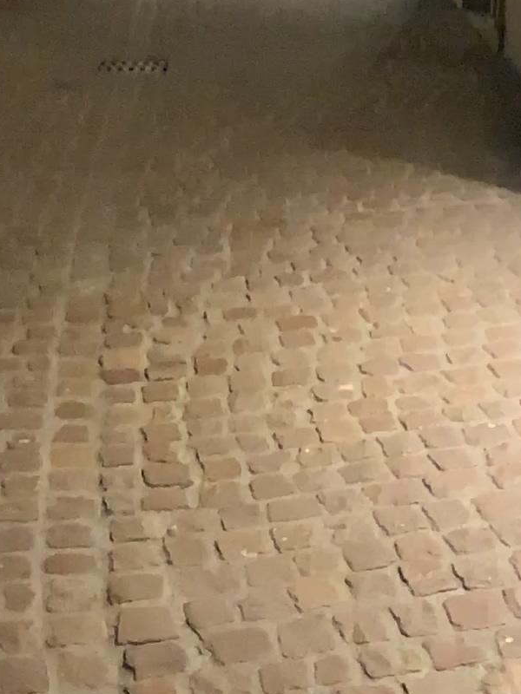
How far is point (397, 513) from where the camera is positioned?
2614 millimetres

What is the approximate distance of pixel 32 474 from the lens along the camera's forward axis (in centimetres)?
278

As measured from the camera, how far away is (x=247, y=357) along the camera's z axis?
3330 mm

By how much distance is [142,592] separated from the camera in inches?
94.6

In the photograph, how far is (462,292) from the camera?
3.67 m

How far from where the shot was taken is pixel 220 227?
4281 millimetres

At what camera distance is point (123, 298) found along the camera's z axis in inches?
146

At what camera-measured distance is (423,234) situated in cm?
415
